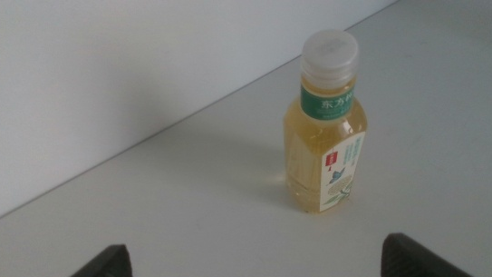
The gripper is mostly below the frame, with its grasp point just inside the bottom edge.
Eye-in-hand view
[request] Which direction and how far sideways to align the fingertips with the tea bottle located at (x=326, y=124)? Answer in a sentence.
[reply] The lateral offset of the tea bottle located at (x=326, y=124) from the gripper fingertips is 2.3 in right.
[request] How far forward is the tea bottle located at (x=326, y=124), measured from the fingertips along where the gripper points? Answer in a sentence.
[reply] For the fingertips to be even with the tea bottle located at (x=326, y=124), the arm must advance 8.4 in.
